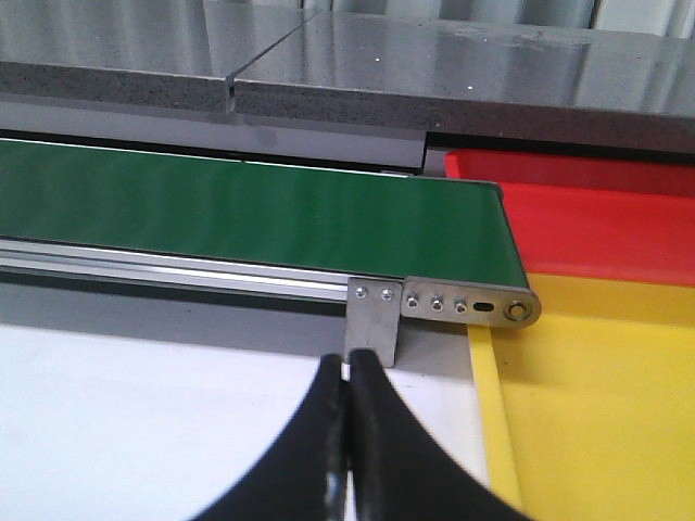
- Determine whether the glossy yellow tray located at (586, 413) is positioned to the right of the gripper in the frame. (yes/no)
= yes
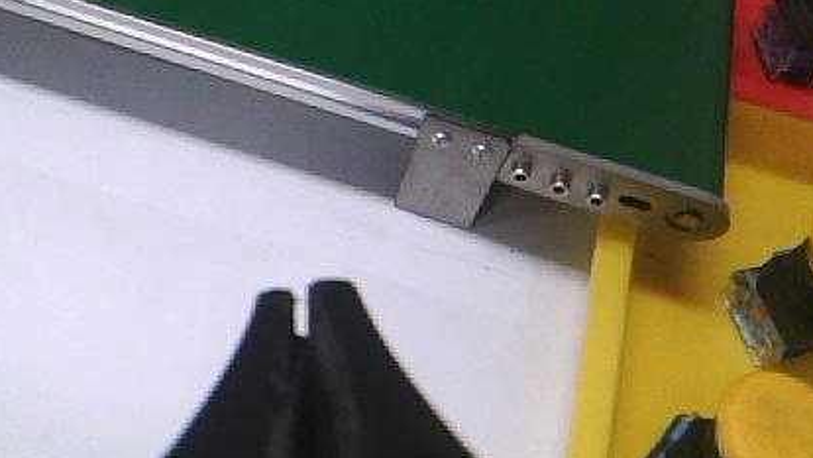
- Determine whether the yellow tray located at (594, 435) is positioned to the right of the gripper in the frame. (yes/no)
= yes
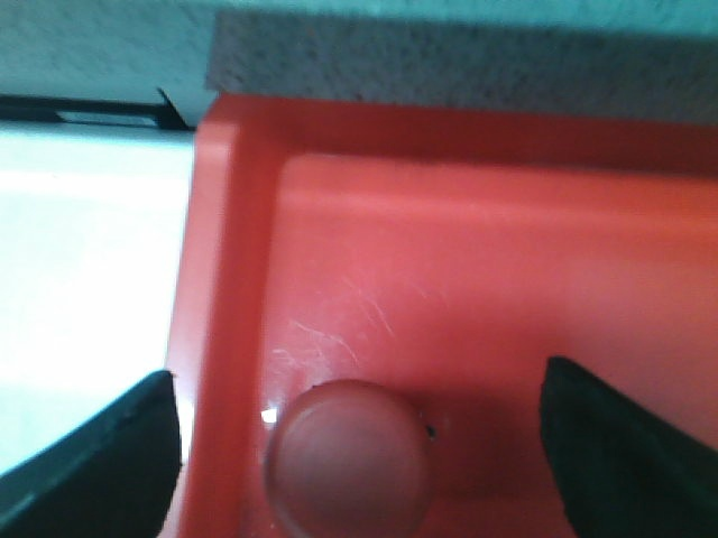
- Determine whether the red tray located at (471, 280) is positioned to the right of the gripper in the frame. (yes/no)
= yes
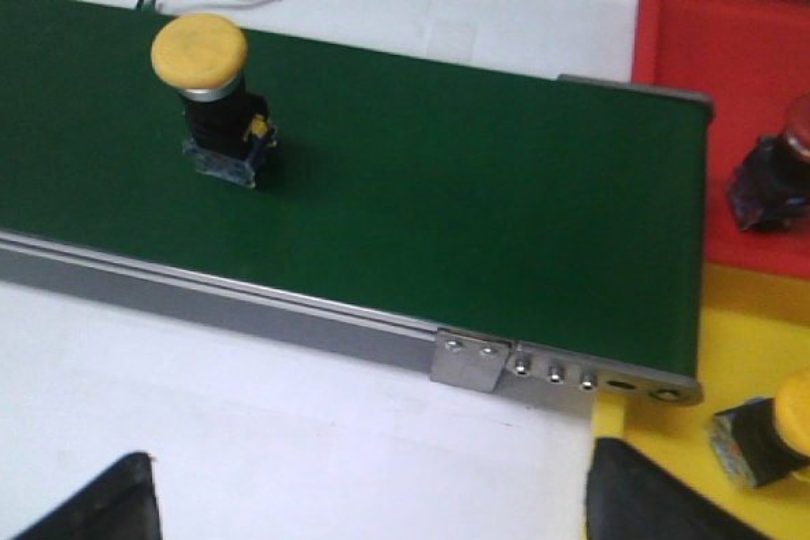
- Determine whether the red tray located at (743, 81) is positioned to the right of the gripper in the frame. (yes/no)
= yes
